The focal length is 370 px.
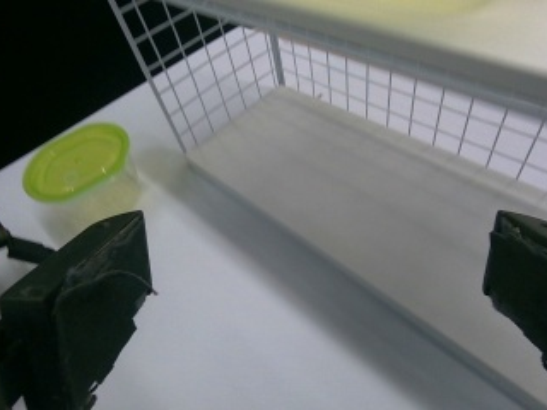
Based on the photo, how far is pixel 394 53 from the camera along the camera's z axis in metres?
0.131

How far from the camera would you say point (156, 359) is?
0.283 metres

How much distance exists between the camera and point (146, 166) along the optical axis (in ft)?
1.408

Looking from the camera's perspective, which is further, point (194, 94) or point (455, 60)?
point (194, 94)

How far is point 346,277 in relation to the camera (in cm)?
29.2

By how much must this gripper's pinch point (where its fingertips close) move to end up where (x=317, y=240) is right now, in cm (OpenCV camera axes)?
(2.3, 2.2, 19.0)

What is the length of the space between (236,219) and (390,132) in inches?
6.90

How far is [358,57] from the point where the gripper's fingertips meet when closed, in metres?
0.076

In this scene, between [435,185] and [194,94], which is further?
[194,94]

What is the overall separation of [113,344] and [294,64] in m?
0.485

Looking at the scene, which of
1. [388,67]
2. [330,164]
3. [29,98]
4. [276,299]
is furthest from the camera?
[29,98]

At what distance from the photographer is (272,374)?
258 mm

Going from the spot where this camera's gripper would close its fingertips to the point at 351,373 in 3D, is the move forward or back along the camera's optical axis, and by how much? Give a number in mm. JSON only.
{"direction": "forward", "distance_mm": 136}

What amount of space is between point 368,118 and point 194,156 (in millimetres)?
195

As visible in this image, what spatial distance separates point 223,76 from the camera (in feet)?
1.712

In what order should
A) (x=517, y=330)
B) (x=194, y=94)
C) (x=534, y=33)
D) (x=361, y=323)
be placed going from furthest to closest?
(x=194, y=94) > (x=361, y=323) > (x=517, y=330) > (x=534, y=33)

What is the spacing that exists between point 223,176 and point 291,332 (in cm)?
16.8

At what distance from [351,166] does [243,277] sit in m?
0.142

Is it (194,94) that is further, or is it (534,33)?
(194,94)

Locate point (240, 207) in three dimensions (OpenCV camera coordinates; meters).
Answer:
(-0.032, 0.003, 0.362)

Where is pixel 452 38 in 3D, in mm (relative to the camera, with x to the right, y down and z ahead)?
(58, -54, 118)

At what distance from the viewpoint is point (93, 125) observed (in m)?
0.389

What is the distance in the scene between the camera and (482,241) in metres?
0.272

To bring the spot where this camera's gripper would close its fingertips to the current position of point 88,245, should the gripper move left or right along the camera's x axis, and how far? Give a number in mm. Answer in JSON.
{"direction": "left", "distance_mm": 49}

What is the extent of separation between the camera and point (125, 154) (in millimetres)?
349

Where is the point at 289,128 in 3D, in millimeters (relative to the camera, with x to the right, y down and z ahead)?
(18, -82, 401)

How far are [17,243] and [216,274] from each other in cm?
16.1
